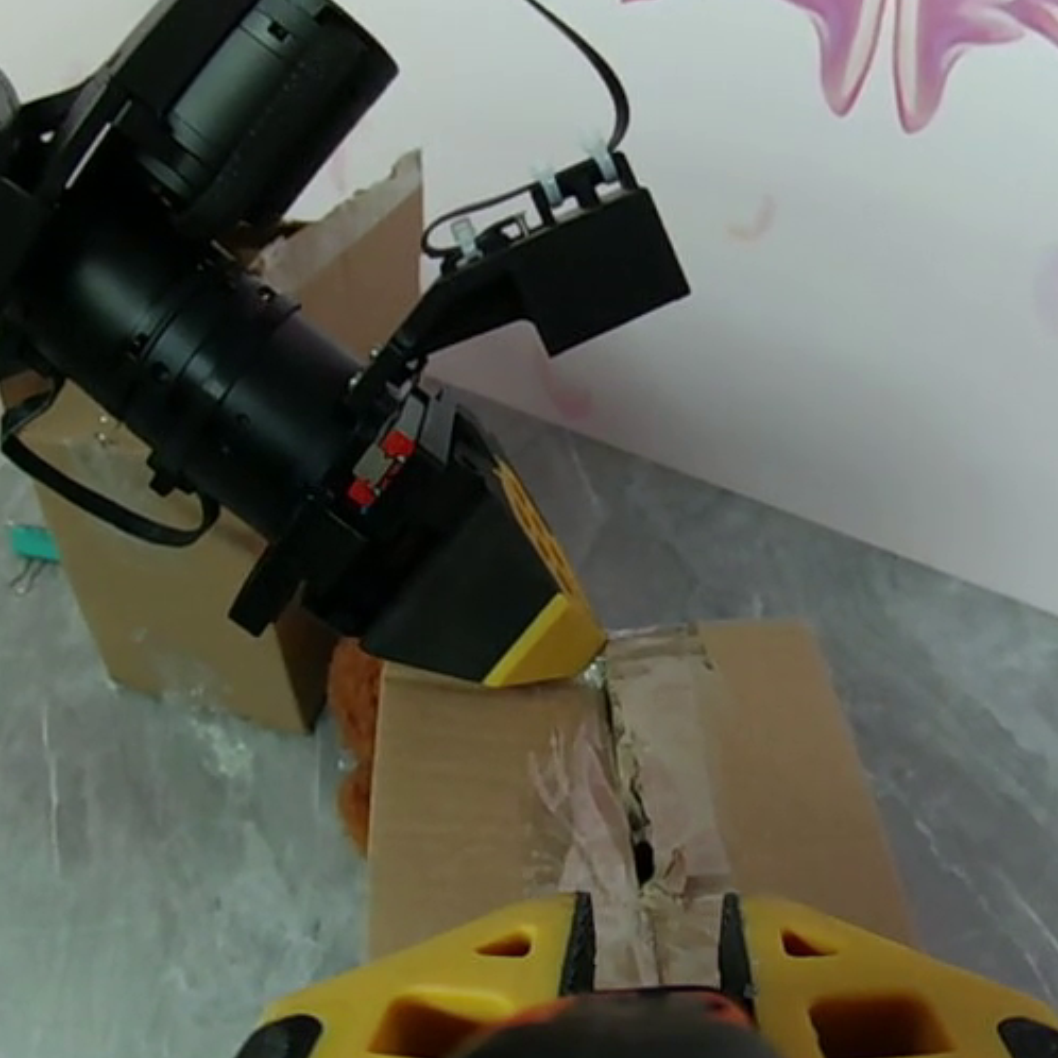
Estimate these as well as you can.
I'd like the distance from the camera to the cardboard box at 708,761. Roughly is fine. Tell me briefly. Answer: The camera is separated from the cardboard box at 708,761 by 23 centimetres.
